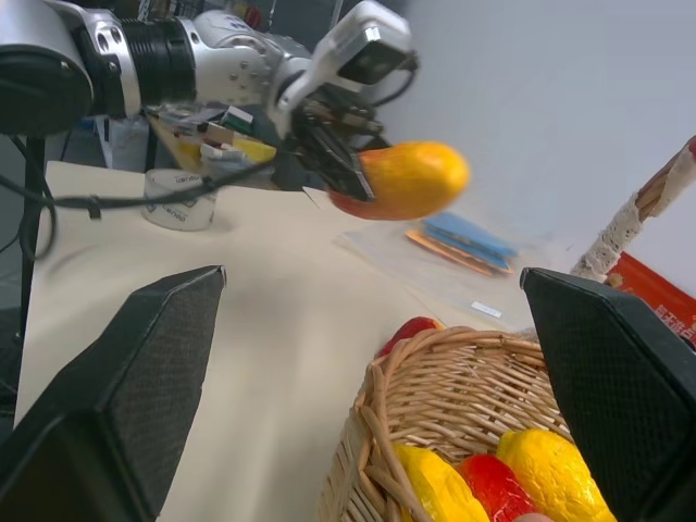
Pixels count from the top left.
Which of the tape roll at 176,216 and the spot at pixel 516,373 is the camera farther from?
the tape roll at 176,216
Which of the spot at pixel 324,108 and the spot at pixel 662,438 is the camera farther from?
the spot at pixel 324,108
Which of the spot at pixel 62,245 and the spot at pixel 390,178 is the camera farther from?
the spot at pixel 62,245
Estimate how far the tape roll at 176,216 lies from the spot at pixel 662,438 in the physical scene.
48cm
